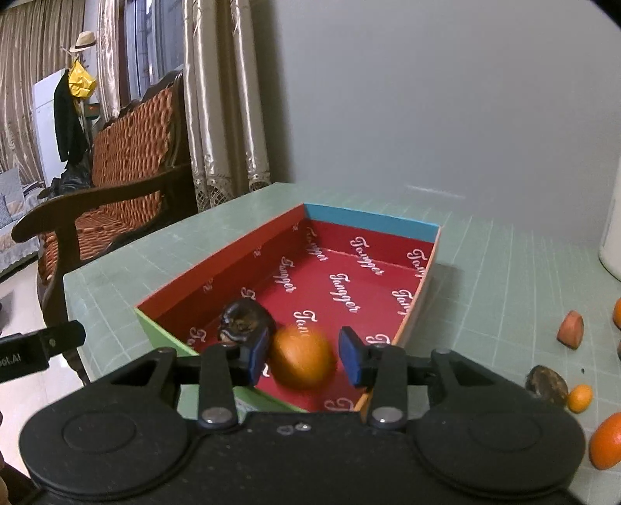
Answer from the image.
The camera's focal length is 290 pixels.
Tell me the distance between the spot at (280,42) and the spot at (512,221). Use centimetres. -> My estimate is 66.7 cm.
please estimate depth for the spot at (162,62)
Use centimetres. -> Roughly 109.7 cm from the viewpoint.
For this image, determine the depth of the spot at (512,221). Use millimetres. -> Looks like 421 mm.
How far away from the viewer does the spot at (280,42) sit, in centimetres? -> About 57.1 cm.
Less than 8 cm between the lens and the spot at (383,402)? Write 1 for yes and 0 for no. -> 1
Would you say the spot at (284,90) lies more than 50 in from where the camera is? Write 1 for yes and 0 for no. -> 0
